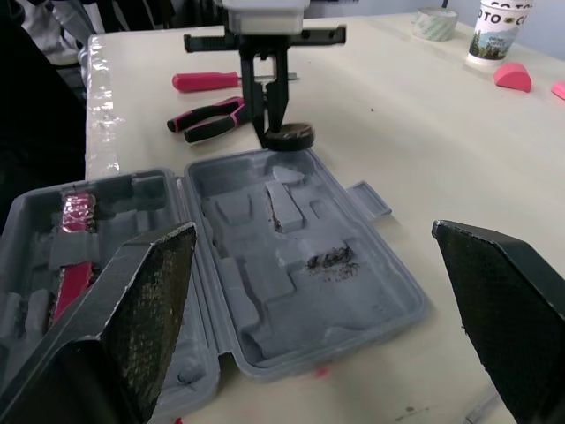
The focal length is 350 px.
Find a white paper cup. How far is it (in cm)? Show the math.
Position in the image: (506, 31)
Edges: (475, 28), (514, 39)
Size in pixels = sqrt((514 - 475)^2 + (39 - 28)^2) = 41 px
True size: about 5.8 cm
Distance = focal length * true size / size in pixels = 350 * 5.8 / 41 = 49.5 cm
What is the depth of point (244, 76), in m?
0.258
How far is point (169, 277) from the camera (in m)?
0.079
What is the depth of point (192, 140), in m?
0.361
